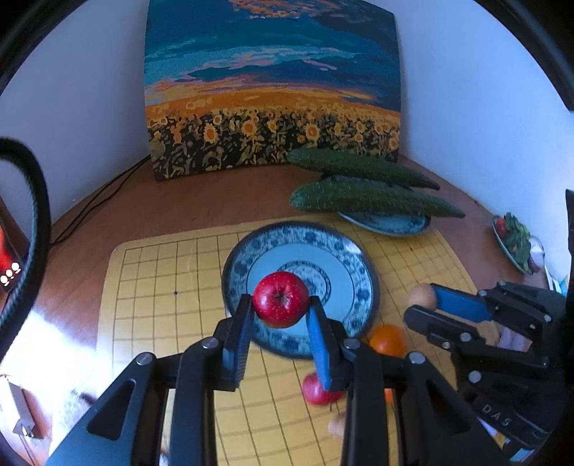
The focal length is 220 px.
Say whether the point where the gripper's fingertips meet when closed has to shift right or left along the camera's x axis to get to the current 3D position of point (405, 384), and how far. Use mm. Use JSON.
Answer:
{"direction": "right", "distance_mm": 46}

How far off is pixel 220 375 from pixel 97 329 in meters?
0.189

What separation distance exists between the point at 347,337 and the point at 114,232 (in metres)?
0.305

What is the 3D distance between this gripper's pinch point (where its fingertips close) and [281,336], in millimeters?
57

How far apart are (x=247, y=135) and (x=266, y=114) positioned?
47 millimetres

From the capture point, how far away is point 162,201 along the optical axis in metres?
0.286

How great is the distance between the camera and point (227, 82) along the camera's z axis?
0.876 feet

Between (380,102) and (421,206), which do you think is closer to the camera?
(421,206)

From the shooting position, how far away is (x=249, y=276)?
0.206m

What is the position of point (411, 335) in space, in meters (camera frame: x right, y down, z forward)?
(0.133, 0.091, 0.177)

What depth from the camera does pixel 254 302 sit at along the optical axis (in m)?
0.109

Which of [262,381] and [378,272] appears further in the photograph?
[378,272]

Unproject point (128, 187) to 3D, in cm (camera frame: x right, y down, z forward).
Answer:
(-26.0, -9.9, 30.8)

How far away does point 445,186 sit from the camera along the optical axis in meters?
0.400

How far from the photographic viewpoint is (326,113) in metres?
0.332

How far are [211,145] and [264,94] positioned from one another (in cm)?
12.0

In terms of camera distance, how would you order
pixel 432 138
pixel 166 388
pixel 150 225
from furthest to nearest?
1. pixel 432 138
2. pixel 150 225
3. pixel 166 388

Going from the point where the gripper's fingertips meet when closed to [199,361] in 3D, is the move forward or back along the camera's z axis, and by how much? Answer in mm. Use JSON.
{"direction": "back", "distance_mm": 65}

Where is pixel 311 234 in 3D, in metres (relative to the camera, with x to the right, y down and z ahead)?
(0.037, -0.011, 0.242)

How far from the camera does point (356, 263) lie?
220 mm

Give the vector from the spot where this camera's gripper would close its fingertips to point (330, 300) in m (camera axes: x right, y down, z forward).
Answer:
(0.049, 0.017, 0.065)

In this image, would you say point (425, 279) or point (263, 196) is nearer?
point (425, 279)

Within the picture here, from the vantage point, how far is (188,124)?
28.5 cm

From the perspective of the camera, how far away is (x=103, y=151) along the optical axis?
0.279 meters

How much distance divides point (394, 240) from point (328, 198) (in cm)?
11.4

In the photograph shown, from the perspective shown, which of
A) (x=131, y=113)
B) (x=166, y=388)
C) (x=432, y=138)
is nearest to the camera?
(x=166, y=388)

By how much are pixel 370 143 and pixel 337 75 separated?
0.502ft
